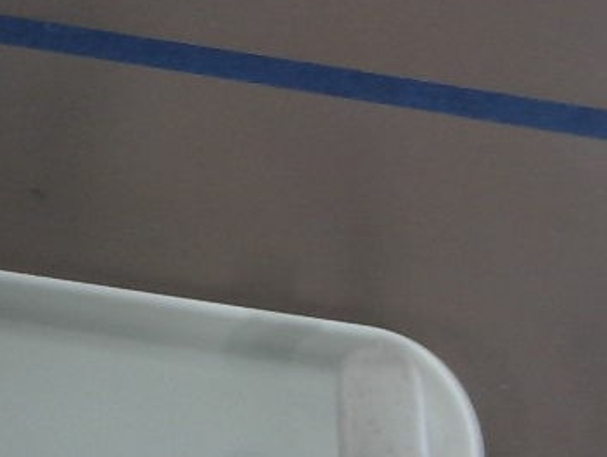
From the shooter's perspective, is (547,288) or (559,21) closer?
(547,288)

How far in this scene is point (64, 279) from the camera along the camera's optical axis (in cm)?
24.5

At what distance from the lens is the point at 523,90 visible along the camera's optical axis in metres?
0.257

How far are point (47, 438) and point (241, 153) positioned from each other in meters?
0.099

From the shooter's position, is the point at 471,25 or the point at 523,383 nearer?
the point at 523,383

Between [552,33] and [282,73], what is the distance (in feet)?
0.298

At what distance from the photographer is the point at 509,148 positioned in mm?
251

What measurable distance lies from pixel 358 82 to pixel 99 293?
104mm

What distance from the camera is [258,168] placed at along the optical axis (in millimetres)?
252

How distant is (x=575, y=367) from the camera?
9.15 inches

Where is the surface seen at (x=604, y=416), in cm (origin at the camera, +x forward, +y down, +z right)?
(22.9, 5.3, 8.5)

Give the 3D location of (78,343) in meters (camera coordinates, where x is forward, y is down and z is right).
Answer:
(0.238, 0.033, -0.065)

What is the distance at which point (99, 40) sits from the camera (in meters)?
0.267

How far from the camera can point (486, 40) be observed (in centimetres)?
26.2

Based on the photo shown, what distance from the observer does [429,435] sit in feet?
0.749

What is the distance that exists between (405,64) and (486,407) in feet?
0.361

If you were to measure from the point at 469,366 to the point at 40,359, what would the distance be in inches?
4.86

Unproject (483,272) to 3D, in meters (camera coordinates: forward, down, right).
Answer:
(0.241, 0.013, 0.054)

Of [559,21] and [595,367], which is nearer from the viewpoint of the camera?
[595,367]

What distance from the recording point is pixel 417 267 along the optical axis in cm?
24.2

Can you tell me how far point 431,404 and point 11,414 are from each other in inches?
4.66
